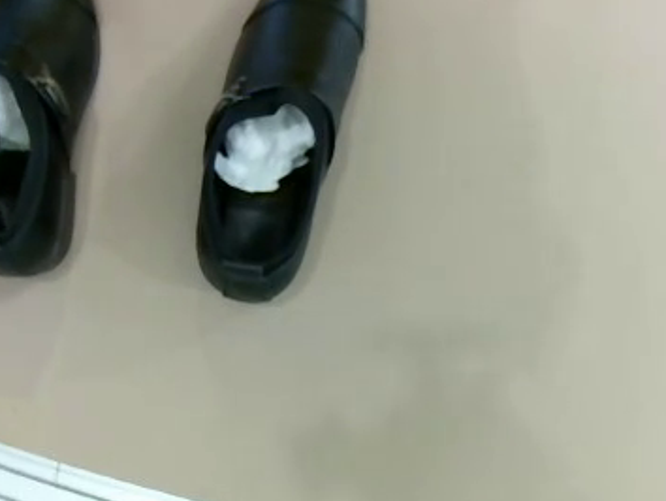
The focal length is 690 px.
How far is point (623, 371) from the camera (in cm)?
50.7
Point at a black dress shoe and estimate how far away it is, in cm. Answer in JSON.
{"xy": [300, 48], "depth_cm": 41.0}
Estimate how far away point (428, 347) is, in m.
0.49
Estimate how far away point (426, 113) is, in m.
0.48
